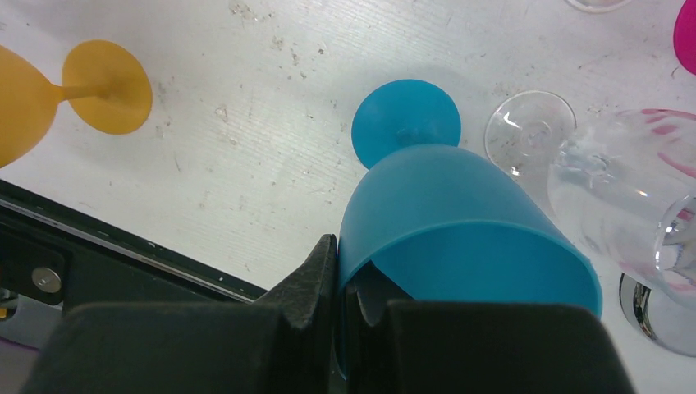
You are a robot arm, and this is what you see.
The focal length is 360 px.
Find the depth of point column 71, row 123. It's 305 mm away.
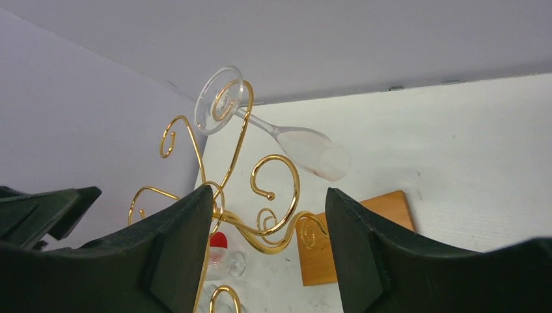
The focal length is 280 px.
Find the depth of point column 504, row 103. It's 407 mm away.
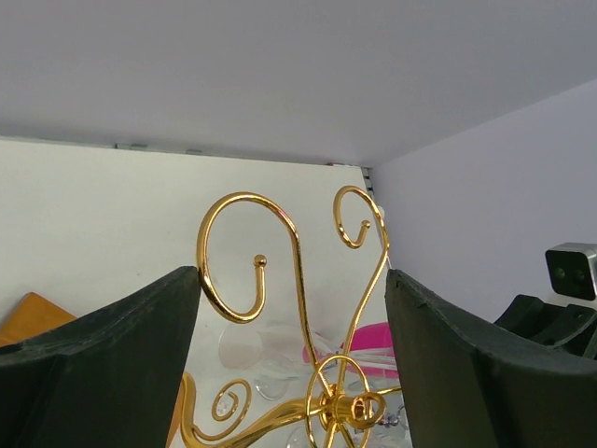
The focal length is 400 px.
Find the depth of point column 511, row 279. It's 836 mm away.
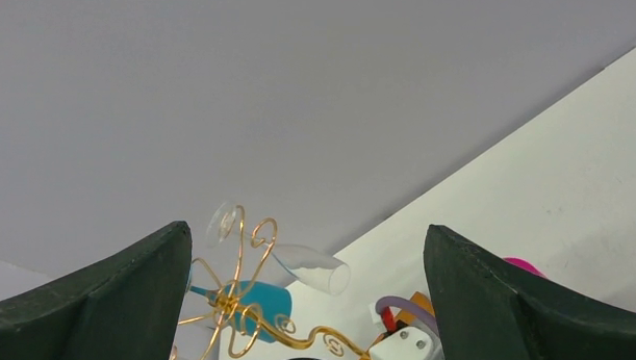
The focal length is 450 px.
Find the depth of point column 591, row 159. It's 623 mm away.
